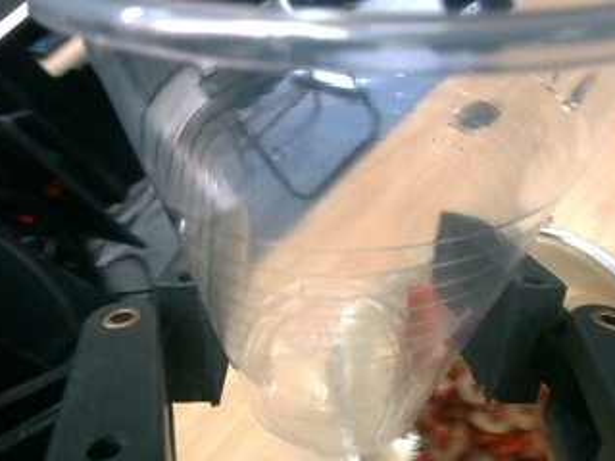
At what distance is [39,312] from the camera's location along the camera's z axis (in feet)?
3.978

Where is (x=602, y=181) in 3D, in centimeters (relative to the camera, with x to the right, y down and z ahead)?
(25.2, -4.2, 35.8)

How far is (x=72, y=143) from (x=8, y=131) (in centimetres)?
66.3

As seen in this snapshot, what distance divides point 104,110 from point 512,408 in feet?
6.356

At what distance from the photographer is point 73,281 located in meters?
1.331

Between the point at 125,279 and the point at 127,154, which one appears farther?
the point at 127,154

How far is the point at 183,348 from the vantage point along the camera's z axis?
82mm

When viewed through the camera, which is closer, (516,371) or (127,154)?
(516,371)

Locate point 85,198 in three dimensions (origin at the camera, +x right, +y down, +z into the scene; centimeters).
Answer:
(-71.7, -10.2, 132.4)

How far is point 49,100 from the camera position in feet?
5.271

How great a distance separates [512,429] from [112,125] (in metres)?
1.959

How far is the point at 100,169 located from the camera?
1876mm

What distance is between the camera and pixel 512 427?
167 millimetres

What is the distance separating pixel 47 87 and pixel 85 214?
1.798 ft

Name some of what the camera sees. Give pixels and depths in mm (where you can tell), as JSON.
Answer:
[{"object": "cup", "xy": [346, 289]}, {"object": "food", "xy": [481, 423], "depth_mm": 169}]

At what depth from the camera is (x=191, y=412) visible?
39.4 cm

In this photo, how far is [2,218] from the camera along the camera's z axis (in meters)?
1.489

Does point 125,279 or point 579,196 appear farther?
point 125,279
